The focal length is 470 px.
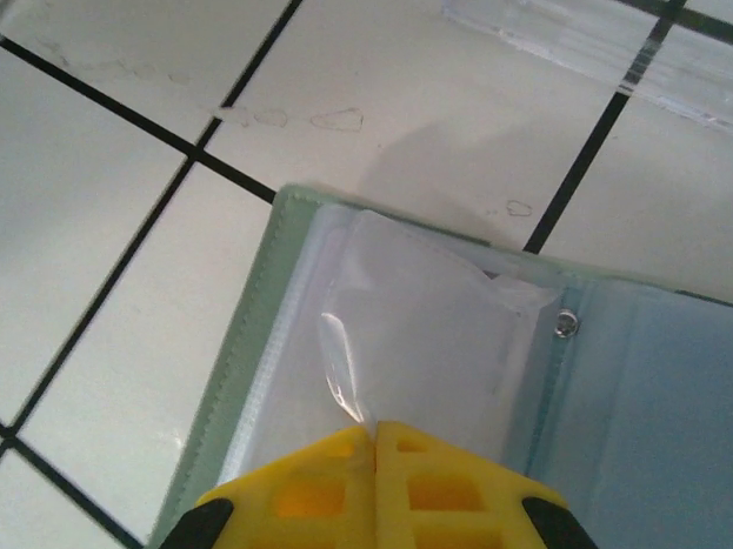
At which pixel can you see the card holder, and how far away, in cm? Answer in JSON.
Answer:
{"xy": [252, 346], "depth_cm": 12.6}

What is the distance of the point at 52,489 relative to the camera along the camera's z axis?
128 millimetres

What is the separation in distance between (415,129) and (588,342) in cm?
7.2

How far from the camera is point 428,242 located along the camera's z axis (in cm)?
11.7

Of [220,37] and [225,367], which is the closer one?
[225,367]

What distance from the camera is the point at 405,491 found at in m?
0.066

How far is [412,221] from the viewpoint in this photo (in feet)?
0.415

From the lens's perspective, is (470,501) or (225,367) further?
(225,367)

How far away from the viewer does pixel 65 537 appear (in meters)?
0.124

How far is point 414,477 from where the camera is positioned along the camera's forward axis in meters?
0.070

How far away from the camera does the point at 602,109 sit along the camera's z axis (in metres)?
0.124

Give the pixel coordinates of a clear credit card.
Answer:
[422,334]

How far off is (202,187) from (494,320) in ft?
0.302

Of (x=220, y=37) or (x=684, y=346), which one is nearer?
(x=684, y=346)

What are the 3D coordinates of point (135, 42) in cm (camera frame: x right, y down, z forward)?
(-7.6, -7.7, 15.2)

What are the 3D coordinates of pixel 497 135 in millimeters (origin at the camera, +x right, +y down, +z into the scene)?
(36, -38, 127)

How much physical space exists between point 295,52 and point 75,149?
0.254 ft

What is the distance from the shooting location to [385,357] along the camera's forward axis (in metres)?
0.109
